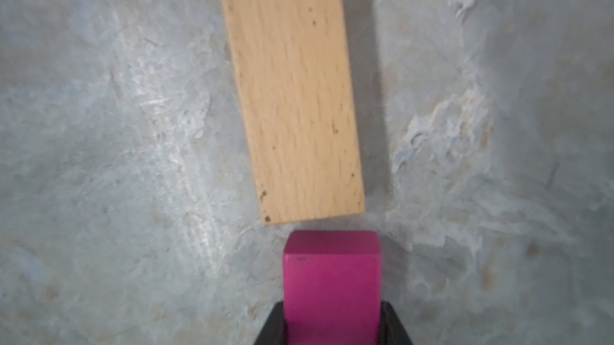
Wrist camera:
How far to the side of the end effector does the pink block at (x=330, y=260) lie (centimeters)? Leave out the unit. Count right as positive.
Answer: -0.3
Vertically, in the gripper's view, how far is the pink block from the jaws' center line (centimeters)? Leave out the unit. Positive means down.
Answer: -3.0
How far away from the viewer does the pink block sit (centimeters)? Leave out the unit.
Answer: 7.7
